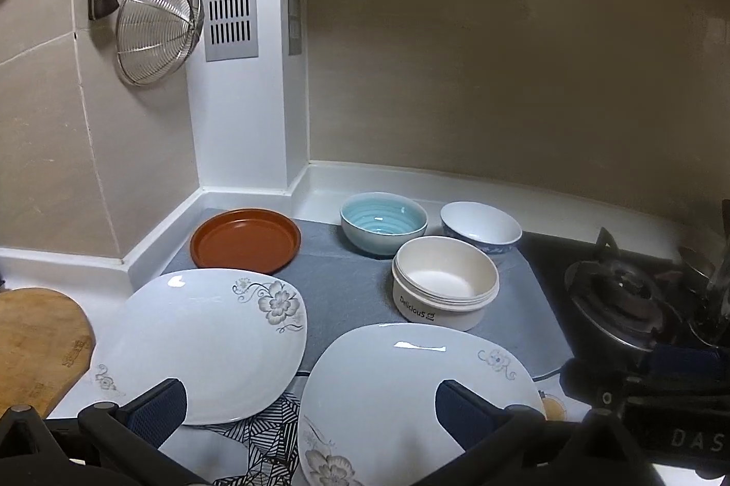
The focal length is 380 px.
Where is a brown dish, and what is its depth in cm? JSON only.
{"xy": [245, 241], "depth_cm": 53.3}
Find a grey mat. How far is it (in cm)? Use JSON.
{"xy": [351, 292], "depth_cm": 45.5}
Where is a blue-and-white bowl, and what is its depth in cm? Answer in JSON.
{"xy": [481, 227], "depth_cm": 52.0}
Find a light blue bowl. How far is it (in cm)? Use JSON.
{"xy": [383, 222], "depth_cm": 55.4}
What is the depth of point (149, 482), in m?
0.061
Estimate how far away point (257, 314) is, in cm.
41.5
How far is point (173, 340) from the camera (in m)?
0.387
